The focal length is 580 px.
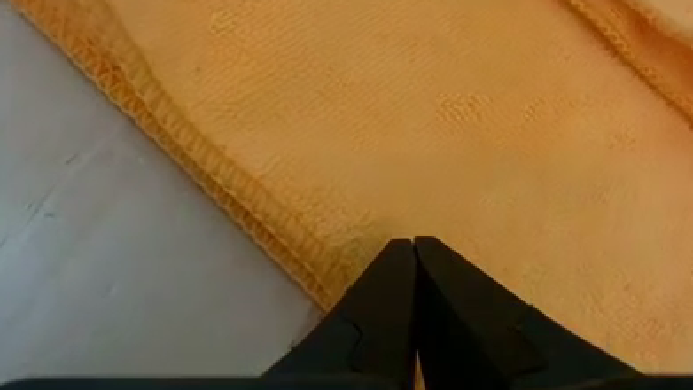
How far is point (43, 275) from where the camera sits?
0.10m

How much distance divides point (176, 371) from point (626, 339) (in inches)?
3.95

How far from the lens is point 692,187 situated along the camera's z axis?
0.16 m

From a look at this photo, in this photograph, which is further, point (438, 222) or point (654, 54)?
point (654, 54)

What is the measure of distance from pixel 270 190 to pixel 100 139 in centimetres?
3.6

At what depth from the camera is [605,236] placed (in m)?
0.14

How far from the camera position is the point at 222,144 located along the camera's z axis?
11.8cm

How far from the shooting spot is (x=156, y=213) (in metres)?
0.12

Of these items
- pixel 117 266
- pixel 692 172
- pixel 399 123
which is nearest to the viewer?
pixel 117 266

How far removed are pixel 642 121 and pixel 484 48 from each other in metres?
0.05

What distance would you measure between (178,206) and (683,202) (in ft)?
0.43

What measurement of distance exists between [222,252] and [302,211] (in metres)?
0.02

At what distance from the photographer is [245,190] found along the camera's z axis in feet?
0.38

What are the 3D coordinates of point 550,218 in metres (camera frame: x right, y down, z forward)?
(0.050, 0.006, 0.139)

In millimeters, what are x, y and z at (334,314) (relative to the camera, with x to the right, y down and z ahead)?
(-2, 15, 74)

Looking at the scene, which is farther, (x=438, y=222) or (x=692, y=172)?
(x=692, y=172)

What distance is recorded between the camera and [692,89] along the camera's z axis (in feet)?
0.53

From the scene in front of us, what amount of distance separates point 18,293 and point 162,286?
24 mm

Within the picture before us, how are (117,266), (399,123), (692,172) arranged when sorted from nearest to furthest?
(117,266) < (399,123) < (692,172)

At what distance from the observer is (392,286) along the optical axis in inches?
3.25

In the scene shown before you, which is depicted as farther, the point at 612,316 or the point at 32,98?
the point at 612,316

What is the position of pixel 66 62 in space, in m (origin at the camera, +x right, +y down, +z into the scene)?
(-0.058, -0.027, 0.118)

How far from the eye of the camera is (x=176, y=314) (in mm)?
110
